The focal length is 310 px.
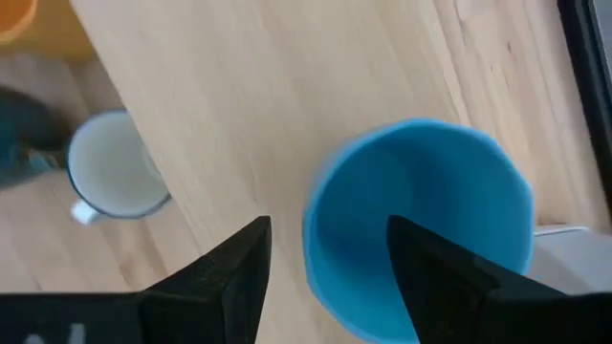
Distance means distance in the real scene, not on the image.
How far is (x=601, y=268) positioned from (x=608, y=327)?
1.039ft

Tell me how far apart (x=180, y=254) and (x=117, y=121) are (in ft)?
0.59

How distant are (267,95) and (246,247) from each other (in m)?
0.14

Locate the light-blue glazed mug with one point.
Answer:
[420, 225]

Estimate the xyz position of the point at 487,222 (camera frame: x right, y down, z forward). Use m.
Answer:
(0.080, 0.021, 0.135)

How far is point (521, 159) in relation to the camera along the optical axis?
1.186ft

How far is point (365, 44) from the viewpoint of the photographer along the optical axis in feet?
0.65

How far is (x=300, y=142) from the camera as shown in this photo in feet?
0.67

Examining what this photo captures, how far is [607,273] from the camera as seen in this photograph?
0.25m

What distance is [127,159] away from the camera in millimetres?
243

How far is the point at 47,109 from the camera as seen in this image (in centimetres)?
29.6

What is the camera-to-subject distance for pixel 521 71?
0.35 metres

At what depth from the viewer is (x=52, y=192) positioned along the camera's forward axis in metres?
0.34

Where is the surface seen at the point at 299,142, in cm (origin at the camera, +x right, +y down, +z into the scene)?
(-0.3, -2.0, 20.3)

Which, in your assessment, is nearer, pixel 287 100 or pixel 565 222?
pixel 287 100

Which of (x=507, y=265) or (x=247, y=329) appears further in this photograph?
(x=507, y=265)

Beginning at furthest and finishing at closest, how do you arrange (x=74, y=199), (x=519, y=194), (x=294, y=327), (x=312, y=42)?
(x=74, y=199) → (x=294, y=327) → (x=312, y=42) → (x=519, y=194)

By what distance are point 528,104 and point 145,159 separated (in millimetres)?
405
